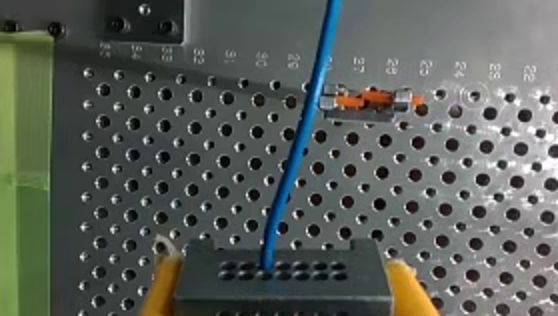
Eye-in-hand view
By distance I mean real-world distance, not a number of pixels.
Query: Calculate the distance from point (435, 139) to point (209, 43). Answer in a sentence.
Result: distance from point (435, 139) to point (209, 43) is roughly 0.152 m
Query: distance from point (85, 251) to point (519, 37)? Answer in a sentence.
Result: Measured in 3D, the distance from point (85, 251) to point (519, 37) is 0.303 m.
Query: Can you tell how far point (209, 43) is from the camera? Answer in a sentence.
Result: Seen from the camera, point (209, 43) lies at a depth of 0.380 m.
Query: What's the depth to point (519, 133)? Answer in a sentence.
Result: Point (519, 133) has a depth from the camera of 0.365 m.
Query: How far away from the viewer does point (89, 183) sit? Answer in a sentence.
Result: Point (89, 183) is at a depth of 0.394 m.
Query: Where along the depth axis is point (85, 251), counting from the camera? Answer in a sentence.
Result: The scene depth at point (85, 251) is 0.397 m.
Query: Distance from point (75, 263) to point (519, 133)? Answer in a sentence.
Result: The straight-line distance between point (519, 133) and point (75, 263) is 0.295 m.
